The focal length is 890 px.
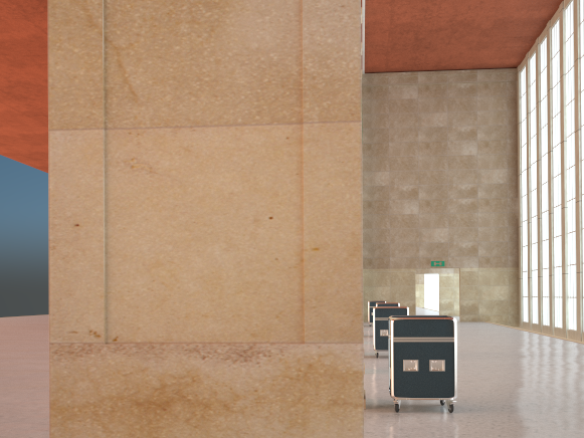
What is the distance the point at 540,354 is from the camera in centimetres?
2807

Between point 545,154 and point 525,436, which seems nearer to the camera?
point 525,436

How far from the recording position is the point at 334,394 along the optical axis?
323 inches

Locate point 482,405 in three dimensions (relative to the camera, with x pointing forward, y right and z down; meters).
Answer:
(15.12, 3.26, 3.19)

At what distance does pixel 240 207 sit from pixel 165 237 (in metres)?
0.78

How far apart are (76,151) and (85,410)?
98.6 inches

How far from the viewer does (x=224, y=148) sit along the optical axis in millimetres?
8528

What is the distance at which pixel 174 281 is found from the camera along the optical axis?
845cm

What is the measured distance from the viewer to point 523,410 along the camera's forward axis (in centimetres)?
1446

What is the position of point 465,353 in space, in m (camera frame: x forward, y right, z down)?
(28.70, 5.61, 4.34)

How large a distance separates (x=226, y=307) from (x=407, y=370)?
6541 mm

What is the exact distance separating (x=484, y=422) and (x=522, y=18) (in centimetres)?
4197

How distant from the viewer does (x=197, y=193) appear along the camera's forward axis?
335 inches

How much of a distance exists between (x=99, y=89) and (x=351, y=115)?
244cm

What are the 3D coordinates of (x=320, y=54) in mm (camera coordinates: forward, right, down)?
(8500, 260, -1534)

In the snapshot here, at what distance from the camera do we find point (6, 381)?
19.7 metres

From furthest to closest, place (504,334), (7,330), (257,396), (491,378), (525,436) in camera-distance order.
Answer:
(7,330)
(504,334)
(491,378)
(525,436)
(257,396)

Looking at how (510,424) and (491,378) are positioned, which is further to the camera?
(491,378)

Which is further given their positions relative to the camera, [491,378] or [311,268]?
[491,378]

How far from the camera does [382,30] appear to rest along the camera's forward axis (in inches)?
2092

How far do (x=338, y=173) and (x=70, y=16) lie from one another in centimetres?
302

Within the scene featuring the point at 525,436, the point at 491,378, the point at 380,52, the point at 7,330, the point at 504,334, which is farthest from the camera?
the point at 380,52

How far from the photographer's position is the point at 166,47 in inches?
341
